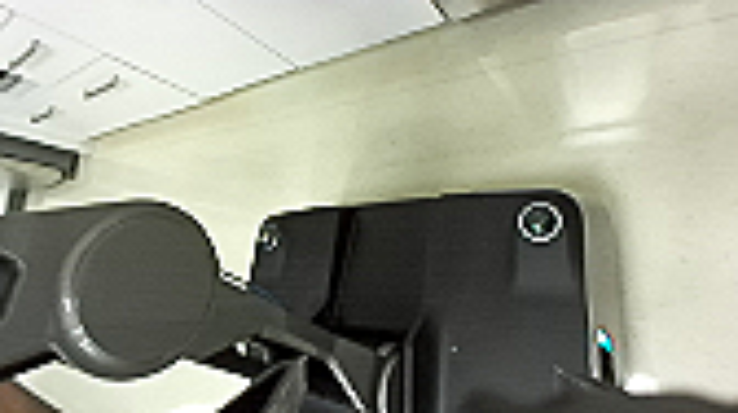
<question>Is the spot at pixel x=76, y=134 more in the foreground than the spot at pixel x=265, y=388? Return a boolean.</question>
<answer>false</answer>
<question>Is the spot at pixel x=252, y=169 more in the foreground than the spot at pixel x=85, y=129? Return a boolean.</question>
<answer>true</answer>
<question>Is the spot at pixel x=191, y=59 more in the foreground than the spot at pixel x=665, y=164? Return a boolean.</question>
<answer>false</answer>
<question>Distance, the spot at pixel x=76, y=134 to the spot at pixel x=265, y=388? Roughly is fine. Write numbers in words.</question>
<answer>two hundred thirty-eight centimetres</answer>
